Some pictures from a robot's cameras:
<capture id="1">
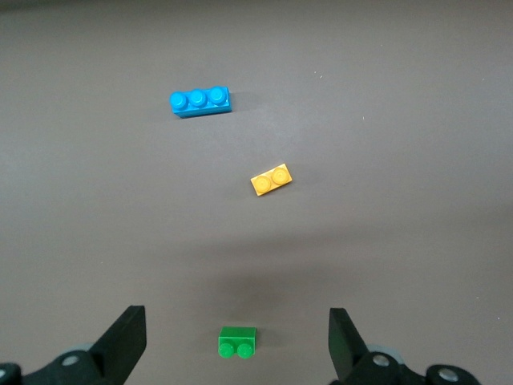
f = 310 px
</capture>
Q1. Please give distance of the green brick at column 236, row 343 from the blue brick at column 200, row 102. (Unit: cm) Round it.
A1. The distance of the green brick at column 236, row 343 from the blue brick at column 200, row 102 is about 40 cm.

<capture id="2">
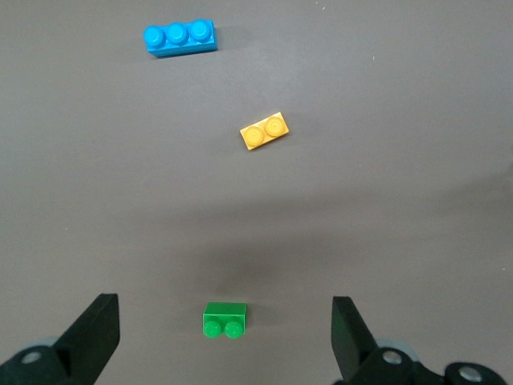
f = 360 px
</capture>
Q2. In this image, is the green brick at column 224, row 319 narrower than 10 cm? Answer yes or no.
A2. yes

